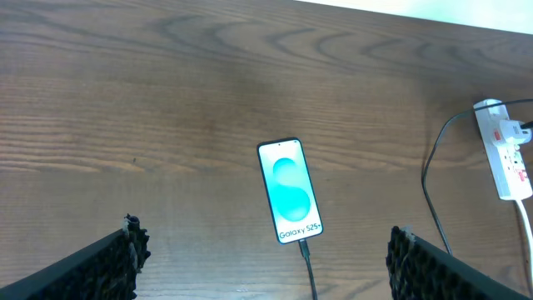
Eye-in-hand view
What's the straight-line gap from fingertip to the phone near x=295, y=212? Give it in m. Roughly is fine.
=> My estimate: 0.33 m.
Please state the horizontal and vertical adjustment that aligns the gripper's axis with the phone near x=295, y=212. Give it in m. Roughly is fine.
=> It's 0.04 m to the right and 0.20 m down.
